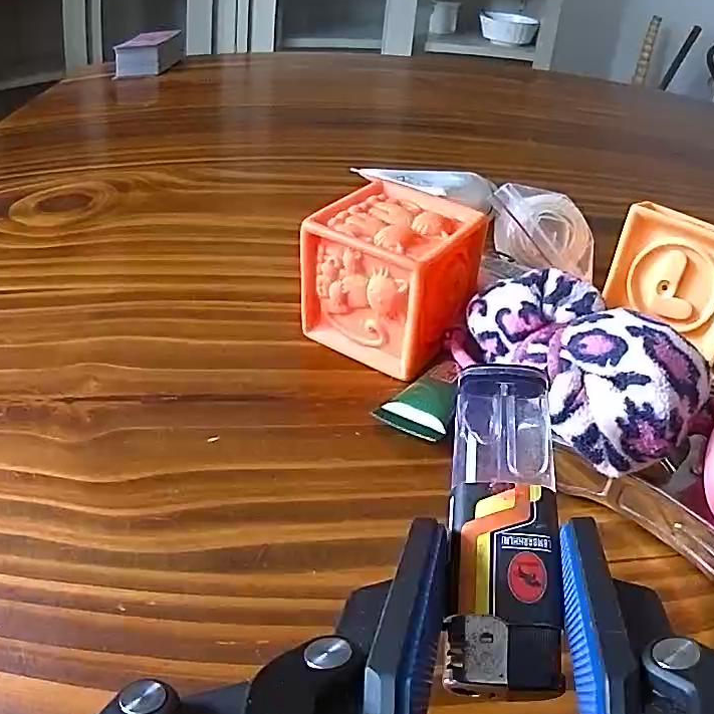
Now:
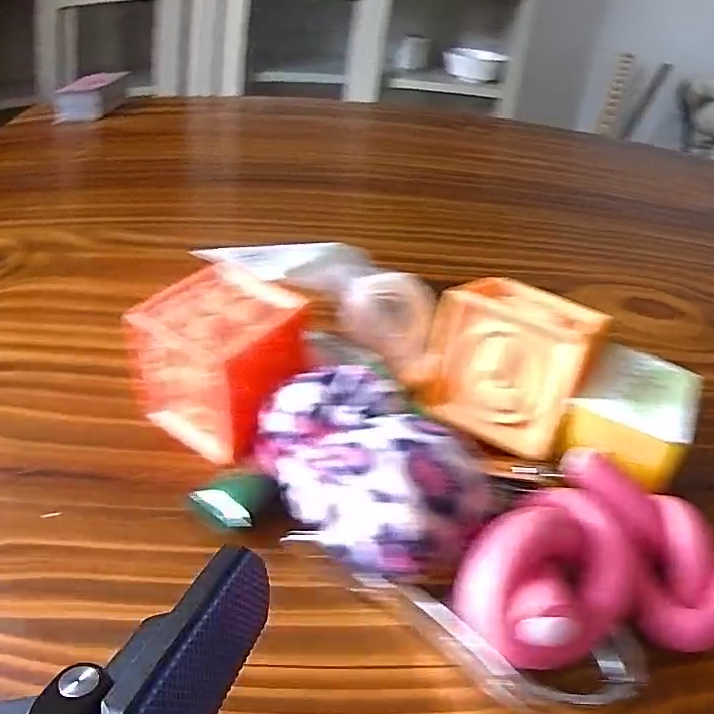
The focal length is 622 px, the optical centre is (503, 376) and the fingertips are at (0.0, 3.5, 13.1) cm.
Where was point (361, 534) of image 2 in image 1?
[608, 419]
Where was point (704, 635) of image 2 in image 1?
out of view
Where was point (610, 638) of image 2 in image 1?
out of view
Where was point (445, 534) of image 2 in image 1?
[685, 417]
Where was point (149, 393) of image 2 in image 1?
[319, 307]
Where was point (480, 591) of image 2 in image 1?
out of view
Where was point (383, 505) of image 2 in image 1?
[636, 387]
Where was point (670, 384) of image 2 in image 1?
out of view
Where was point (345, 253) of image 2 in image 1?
[480, 180]
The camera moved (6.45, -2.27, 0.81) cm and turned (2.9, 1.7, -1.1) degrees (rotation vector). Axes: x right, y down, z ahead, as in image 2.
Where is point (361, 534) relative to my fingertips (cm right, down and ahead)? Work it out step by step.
In image 1: (608, 419)
Lens distortion: small
Corrected for the turn = (608, 419) rotated by (-2.9, -1.7, 1.1) degrees = (588, 452)
Disparity in x = 588 - 361 = 227 px
Pixels from centre = 588 - 503 = 85 px
Depth = (focal length * move right - pixels from centre * move ahead) / disparity = (622 * 6.45 - 85 * 0.81) / 227 = (4011.9 - 68.85) / 227 = 3943.05 / 227 = 17.4 cm
Right of the camera ≈ -4.1 cm
Down from the camera ≈ 4.6 cm
From the fingertips = (right, down, depth) - fingertips = (-4.1, 4.6, 17.4) - (0.0, 3.5, 13.1) = (-4.1, 1.1, 4.3) cm
Would the fingertips close on that exact spot? no
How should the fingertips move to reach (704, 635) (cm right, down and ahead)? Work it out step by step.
In image 1: out of view, so can't triangulate
Depth ≈ 18.8 cm
Right of the camera ≈ 6.8 cm
Down from the camera ≈ 8.7 cm
From the fingertips = (right, down, depth) - fingertips = (6.8, 8.7, 18.8) - (0.0, 3.5, 13.1) = (6.8, 5.2, 5.7) cm
Would the fingertips close on that exact spot? no
